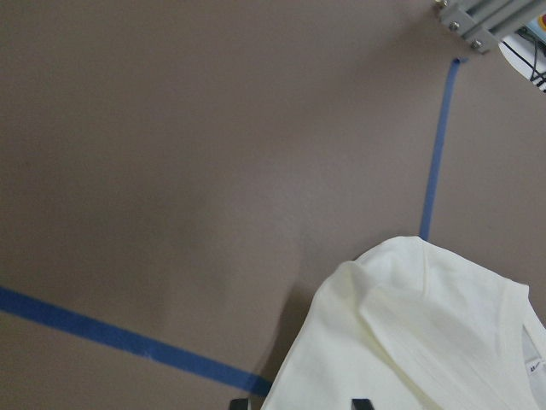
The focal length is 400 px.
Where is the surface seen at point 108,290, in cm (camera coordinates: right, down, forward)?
(-8.5, 4.3, 20.6)

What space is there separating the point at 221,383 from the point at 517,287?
0.937 feet

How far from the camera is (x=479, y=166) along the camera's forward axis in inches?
14.82

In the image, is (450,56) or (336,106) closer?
(336,106)

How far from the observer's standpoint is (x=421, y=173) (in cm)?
33.7

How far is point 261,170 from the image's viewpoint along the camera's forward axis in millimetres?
266

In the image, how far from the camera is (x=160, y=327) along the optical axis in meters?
0.212

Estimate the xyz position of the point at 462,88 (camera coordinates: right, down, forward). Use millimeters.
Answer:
(189, -119, 396)

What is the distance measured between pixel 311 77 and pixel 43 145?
0.636 feet

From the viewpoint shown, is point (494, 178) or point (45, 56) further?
point (494, 178)

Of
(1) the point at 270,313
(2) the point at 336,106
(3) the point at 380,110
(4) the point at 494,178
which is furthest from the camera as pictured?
(4) the point at 494,178

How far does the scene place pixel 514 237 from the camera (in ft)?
1.223

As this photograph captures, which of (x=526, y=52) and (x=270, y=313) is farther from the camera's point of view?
(x=526, y=52)

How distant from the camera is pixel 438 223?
0.332 metres

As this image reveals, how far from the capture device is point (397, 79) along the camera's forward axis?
355 millimetres

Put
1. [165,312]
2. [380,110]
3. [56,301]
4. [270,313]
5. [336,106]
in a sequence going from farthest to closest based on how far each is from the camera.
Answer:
[380,110] > [336,106] > [270,313] > [165,312] > [56,301]

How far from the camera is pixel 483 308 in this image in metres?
0.329

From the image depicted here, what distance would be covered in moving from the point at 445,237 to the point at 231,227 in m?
0.191

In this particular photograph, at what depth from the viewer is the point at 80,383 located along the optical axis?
0.190m

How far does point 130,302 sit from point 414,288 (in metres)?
0.203

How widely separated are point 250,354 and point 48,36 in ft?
0.710

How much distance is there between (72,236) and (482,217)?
331 millimetres

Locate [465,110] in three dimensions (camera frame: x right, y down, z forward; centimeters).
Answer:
(18.8, -9.5, 38.9)
